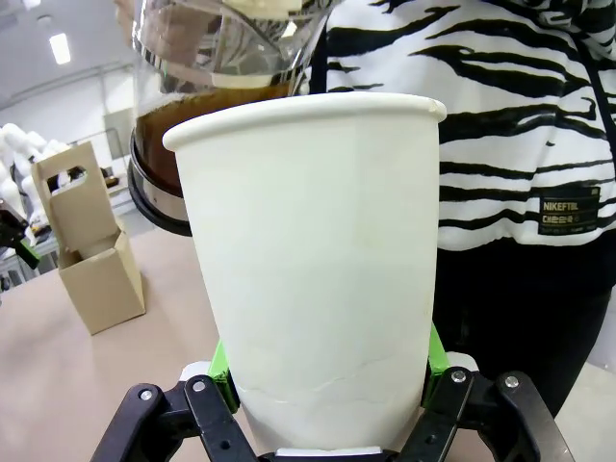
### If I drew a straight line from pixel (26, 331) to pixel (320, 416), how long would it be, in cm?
around 53.9 centimetres

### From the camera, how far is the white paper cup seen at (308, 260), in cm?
around 7.3 centimetres

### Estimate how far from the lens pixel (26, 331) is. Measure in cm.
around 39.5 centimetres

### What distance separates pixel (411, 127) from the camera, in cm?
around 7.0 centimetres

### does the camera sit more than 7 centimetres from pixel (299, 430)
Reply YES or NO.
YES

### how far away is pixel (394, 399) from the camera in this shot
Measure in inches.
around 3.6 inches

